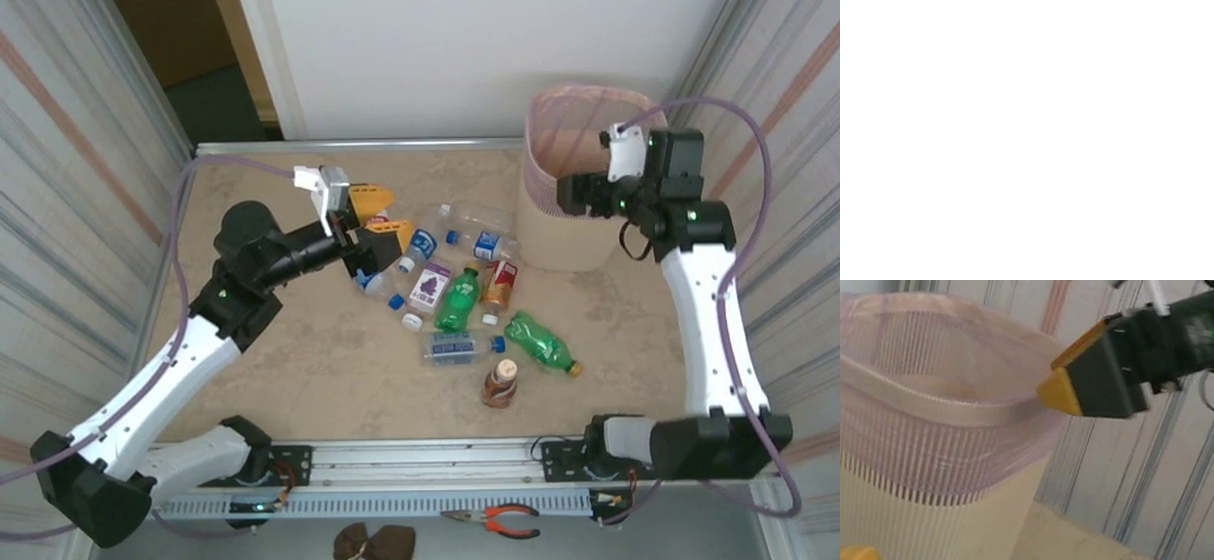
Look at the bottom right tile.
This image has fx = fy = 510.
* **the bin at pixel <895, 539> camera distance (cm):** 45.7
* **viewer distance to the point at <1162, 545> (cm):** 81.6
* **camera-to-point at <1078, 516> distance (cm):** 87.4
